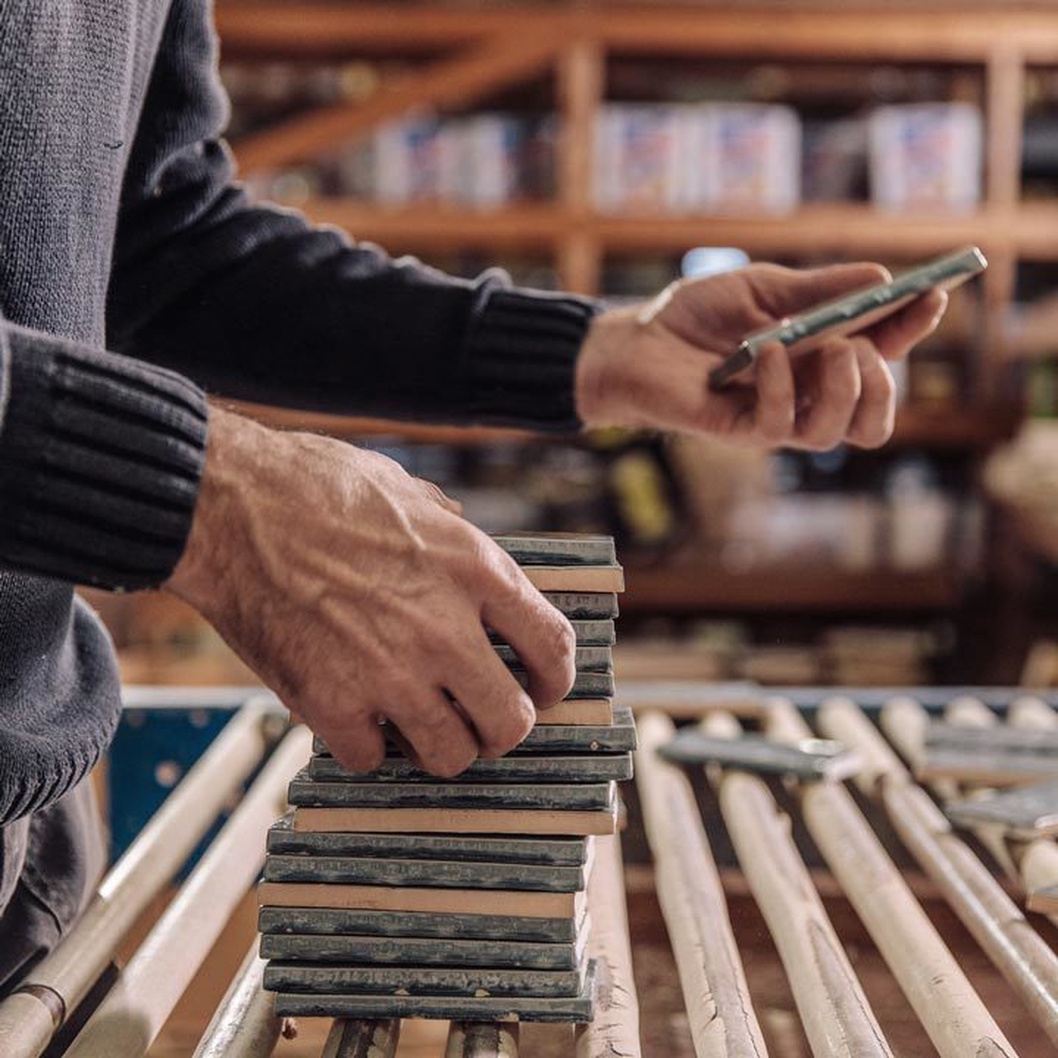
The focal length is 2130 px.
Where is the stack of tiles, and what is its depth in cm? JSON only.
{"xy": [462, 848], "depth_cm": 102.3}
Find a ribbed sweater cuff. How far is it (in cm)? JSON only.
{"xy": [526, 359], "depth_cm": 125.9}
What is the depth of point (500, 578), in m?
0.935
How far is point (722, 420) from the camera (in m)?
1.277
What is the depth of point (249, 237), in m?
1.251
